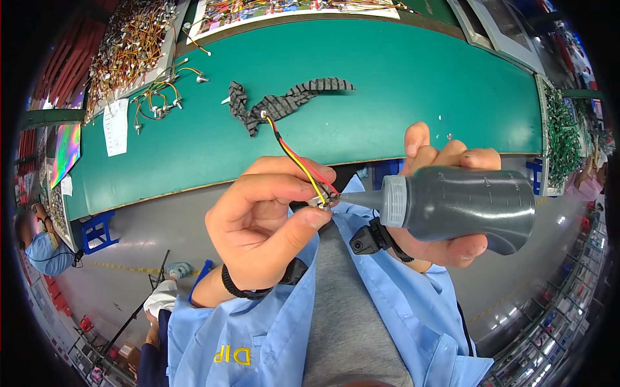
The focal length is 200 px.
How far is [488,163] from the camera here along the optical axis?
0.089 meters

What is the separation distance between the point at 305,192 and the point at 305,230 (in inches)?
1.01

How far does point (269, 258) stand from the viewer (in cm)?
12.8

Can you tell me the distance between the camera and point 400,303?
0.689 feet

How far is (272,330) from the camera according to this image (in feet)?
0.546

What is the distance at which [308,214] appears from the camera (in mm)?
123

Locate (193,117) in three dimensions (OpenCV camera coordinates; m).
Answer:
(-0.237, -0.160, 0.302)

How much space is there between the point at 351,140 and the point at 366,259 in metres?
0.200

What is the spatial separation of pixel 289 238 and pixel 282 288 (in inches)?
5.83

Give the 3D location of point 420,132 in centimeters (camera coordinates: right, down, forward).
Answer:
(7.8, -5.2, 13.0)

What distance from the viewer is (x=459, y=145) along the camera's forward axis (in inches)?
4.12

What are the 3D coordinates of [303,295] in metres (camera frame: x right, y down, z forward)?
(-0.015, 0.105, 0.203)

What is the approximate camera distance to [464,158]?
92 mm

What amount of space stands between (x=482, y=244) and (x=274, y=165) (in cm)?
13.3

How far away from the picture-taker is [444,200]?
0.267 feet

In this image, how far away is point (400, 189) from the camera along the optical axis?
97mm
